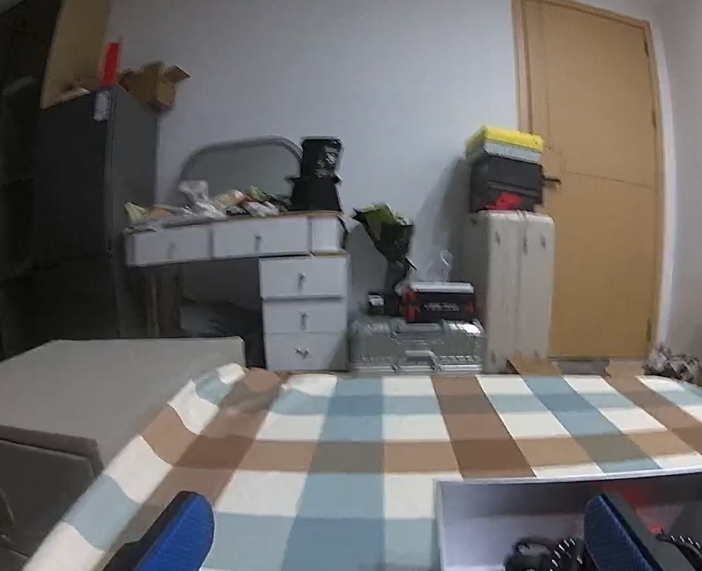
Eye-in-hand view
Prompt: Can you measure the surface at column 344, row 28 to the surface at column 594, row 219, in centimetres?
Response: Somewhere around 166.8 cm.

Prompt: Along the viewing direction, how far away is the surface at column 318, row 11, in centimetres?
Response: Roughly 204.1 cm from the viewpoint.

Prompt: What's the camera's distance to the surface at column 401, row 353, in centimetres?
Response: It's 147.5 cm away.

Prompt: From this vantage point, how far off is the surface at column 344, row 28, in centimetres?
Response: Around 204.5 cm.

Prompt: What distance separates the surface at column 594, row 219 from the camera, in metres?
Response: Around 2.086 m.

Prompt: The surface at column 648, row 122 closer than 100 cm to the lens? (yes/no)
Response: no

